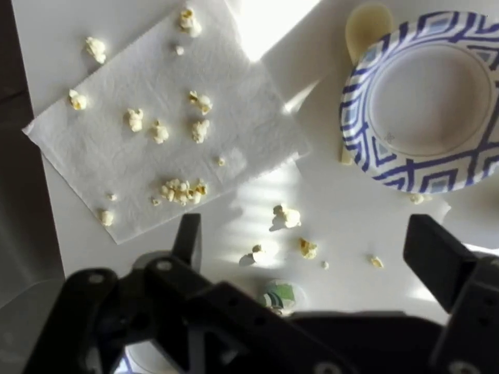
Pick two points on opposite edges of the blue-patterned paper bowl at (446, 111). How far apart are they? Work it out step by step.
Real size ≈ 15.0 cm
Opposite edges: (386, 34), (493, 172)
Size in the image = √((493 − 386)² + (172 − 34)²) = 175 px
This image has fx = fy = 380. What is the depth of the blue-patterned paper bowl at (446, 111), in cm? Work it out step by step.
Distance from the camera = focal length × real size / size in the image = 380 × 15.0 / 175 = 32.6 cm
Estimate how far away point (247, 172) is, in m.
0.416
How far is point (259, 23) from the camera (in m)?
0.341
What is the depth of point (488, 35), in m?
0.289
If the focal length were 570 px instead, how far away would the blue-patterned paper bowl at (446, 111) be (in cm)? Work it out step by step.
Distance from the camera = focal length × real size / size in the image = 570 × 15.0 / 175 = 48.9 cm
